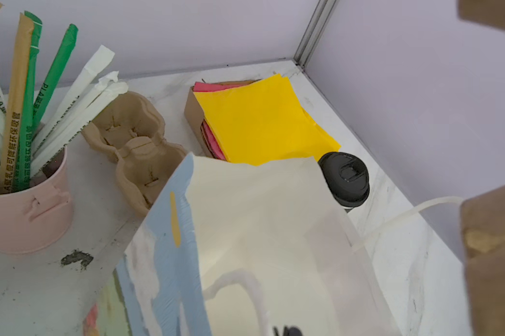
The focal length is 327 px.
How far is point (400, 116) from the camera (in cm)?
74.8
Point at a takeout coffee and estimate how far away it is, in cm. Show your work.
Location: (345, 180)
Endpoints: (337, 151), (360, 205)
Apparent size = sqrt((360 - 337)**2 + (205 - 151)**2) = 59 px
Physical size ~ 8.3 cm
Distance = focal length * physical size / apparent size = 327 * 8.3 / 59 = 46.0 cm
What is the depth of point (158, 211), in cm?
14.9
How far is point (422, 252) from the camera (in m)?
0.63
